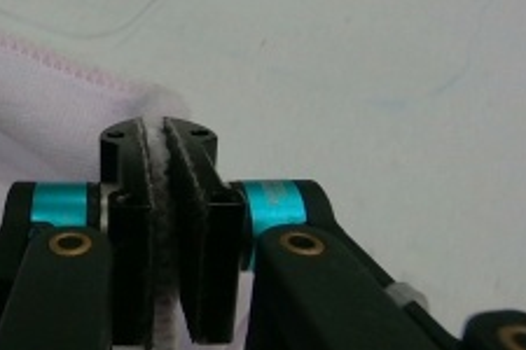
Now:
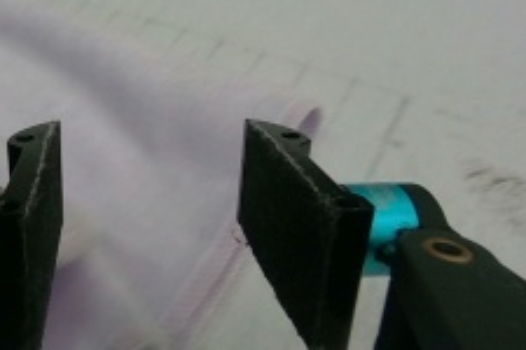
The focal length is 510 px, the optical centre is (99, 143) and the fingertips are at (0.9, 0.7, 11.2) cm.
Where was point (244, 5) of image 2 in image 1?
[199, 103]
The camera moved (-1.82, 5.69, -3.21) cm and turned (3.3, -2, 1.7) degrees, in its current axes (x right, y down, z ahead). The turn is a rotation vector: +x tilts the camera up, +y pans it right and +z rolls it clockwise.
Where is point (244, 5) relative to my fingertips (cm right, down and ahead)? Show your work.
Same point in image 1: (199, 103)
Lens distortion: small
Without the rotation = (199, 103) rotated by (-3.3, 2, -1.7) degrees = (216, 129)
Disparity in y = 129 - 5 = 124 px
Pixels from centre = 129 - 143 = -14 px
Depth = (focal length · move down - pixels from centre · move ahead) / disparity = (510 · 5.69 - (-14) · (-3.21)) / 124 = (2901.9 - 44.94) / 124 = 2856.96 / 124 = 23.0 cm
Right of the camera = (x - centre x) · depth / focal length = (244 - 99) · 23.0 / 510 = 6.5 cm
Down from the camera = (y - centre y) · depth / focal length = (5 - 143) · 23.0 / 510 = -6.2 cm
From the fingertips = (right, down, depth) - fingertips = (6.5, -6.2, 23.0) - (0.9, 0.7, 11.2) = (5.6, -6.9, 11.8) cm
Would closing now pinch that exact spot? no
